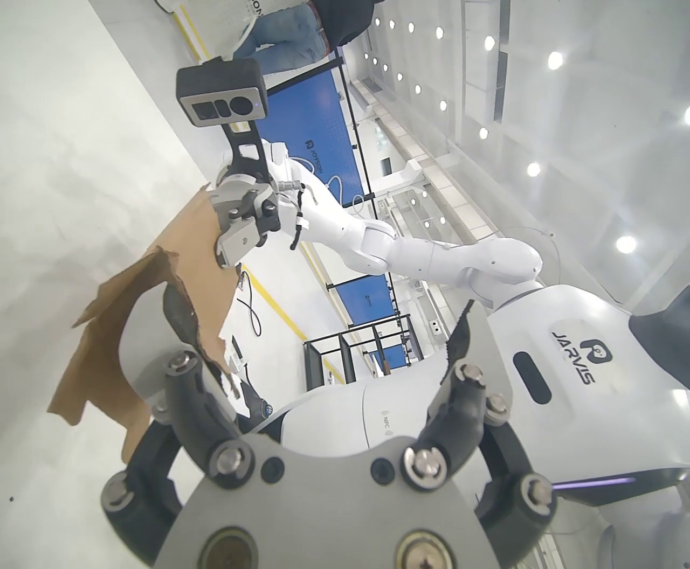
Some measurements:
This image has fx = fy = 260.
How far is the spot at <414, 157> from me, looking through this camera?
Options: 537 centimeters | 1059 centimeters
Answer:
537 centimeters
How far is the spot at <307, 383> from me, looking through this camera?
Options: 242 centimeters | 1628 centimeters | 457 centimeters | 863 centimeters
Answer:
242 centimeters
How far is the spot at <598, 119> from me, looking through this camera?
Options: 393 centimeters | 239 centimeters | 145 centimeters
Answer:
239 centimeters
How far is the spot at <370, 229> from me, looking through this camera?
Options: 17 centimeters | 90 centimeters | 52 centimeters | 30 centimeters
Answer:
52 centimeters
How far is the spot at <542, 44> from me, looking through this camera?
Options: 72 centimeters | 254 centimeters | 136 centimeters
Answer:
254 centimeters
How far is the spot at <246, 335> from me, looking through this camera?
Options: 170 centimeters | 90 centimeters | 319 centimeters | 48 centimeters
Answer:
170 centimeters
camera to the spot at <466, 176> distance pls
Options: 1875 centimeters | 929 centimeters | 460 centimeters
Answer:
460 centimeters
